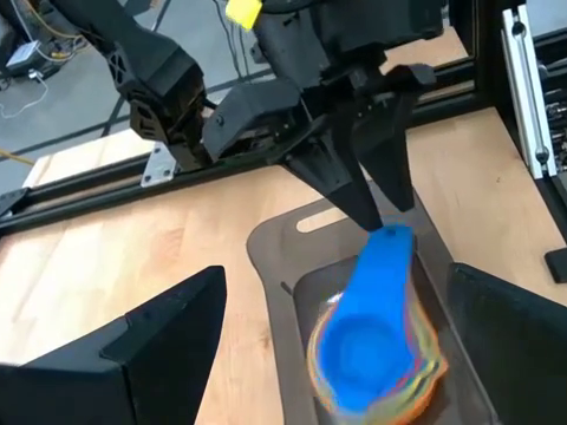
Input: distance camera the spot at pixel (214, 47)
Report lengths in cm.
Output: 270.2
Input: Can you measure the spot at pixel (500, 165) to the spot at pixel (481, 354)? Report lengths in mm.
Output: 326
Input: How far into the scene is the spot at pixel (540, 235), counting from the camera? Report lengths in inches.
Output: 12.0
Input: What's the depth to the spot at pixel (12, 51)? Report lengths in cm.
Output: 394.0
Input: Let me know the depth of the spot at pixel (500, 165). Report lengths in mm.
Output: 359
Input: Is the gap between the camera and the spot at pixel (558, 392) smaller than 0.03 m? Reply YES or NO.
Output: NO
